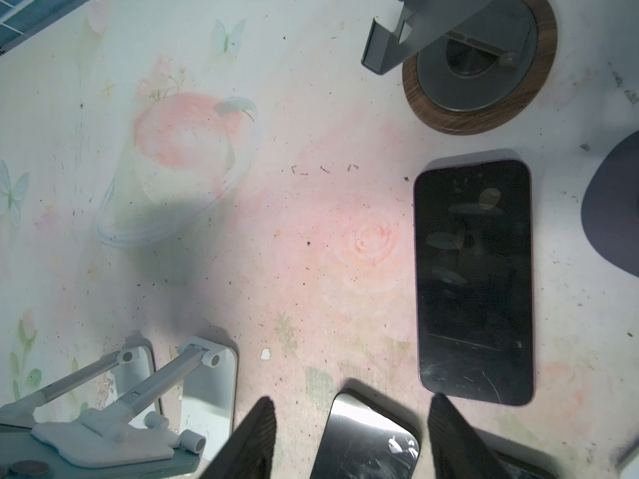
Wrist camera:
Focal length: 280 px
- How far does the flat-lying phone at column 365, row 446 lie from the point of view of this shot? (Unit: centimetres) Tell me briefly.
- Approximately 20.6 centimeters.
- How far does the spot at column 163, row 28 lie from the point of view of this shot? (Unit: centimetres) Tell me briefly.
- Approximately 34.4 centimeters.
- How far does the spot at column 615, row 273 lie from the point of view of this shot? (Unit: centimetres) Tell me briefly.
- Approximately 14.6 centimeters.
